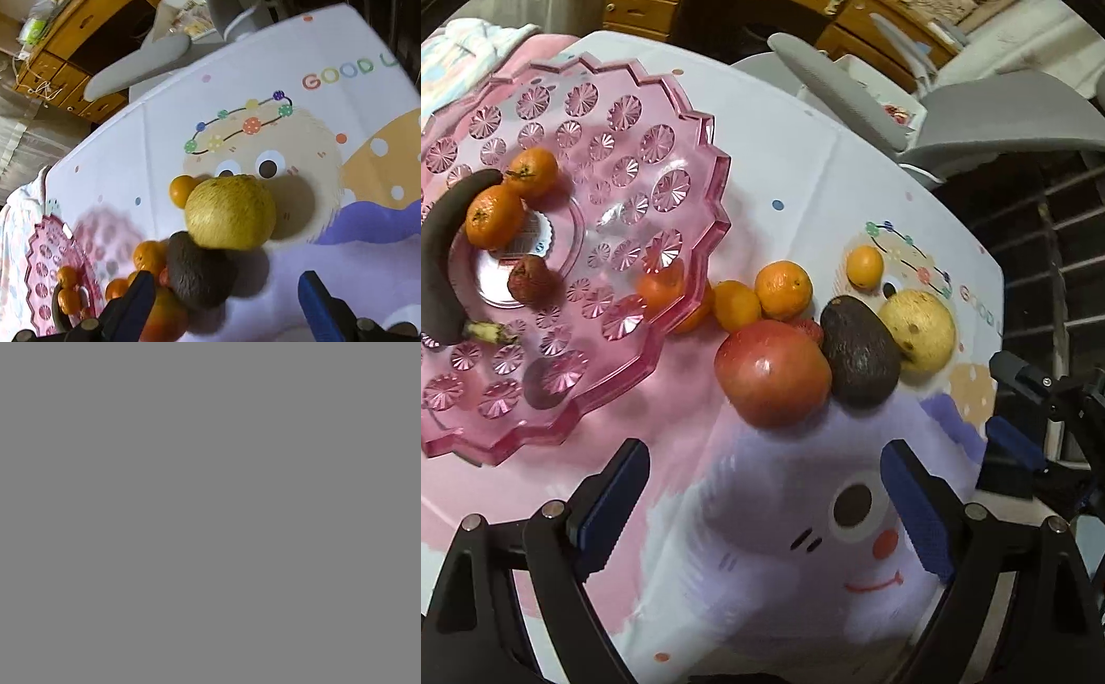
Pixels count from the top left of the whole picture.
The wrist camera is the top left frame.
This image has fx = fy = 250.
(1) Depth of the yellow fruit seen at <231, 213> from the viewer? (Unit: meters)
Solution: That's 0.169 m.
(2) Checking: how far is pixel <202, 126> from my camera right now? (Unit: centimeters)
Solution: Depth: 28.5 cm.
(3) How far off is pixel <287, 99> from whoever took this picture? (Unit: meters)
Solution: Depth: 0.239 m.
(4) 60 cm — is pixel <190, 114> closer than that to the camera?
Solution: Yes
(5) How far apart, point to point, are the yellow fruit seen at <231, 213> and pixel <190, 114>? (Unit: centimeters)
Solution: Approximately 16.8 cm.
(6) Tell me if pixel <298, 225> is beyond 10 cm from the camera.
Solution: Yes
